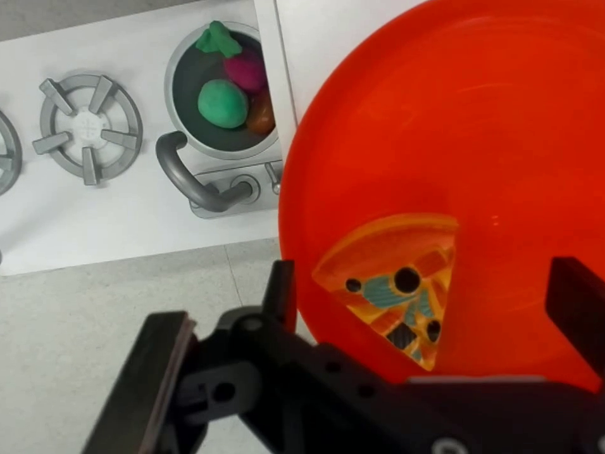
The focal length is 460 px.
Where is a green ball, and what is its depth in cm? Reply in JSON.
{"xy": [223, 100], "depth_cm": 59.4}
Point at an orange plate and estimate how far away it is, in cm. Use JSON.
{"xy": [530, 116], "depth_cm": 19.2}
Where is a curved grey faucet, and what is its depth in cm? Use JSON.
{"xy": [204, 195], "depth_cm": 45.0}
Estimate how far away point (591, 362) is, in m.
0.135
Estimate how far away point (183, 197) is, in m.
0.609
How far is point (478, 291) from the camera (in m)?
0.210
